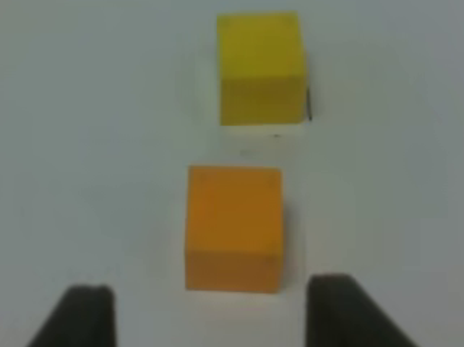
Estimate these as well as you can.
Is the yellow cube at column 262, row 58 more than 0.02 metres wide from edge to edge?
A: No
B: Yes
B
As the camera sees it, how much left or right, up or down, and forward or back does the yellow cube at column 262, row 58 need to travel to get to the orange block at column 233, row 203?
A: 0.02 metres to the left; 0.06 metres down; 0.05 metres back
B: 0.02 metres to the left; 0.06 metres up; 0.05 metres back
A
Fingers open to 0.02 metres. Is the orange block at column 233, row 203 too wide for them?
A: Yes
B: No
A
